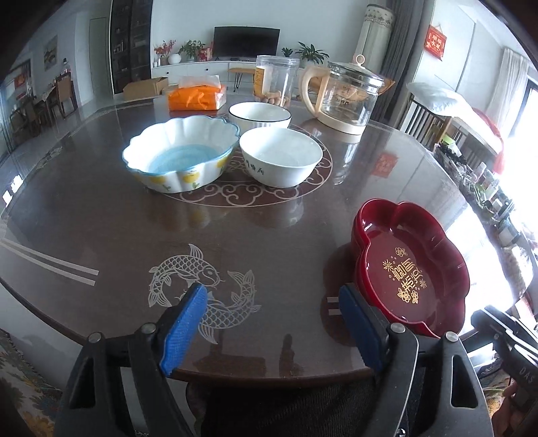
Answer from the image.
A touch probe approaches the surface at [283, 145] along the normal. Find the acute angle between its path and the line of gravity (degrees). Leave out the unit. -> 49
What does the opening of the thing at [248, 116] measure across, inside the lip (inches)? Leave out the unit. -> 4.1
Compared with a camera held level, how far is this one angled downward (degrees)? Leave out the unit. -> 48
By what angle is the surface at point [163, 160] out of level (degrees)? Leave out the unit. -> 4
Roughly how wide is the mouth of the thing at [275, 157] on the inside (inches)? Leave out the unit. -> 4.1
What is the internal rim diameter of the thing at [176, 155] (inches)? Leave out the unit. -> 6.4
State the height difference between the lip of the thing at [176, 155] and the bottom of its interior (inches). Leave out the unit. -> 1.7
